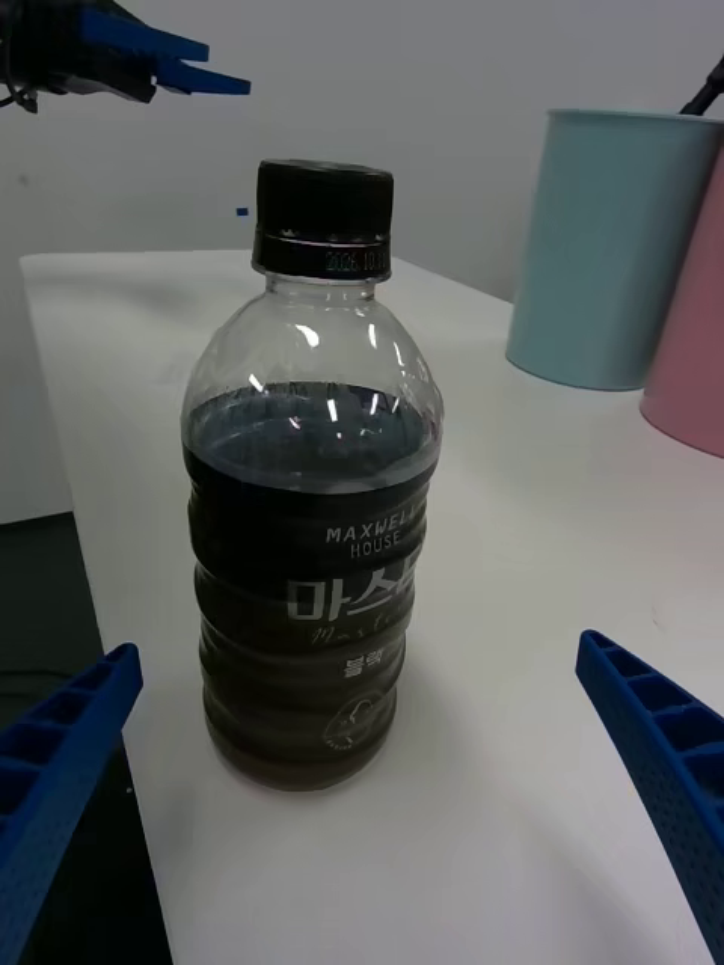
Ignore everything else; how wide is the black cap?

2.9 cm

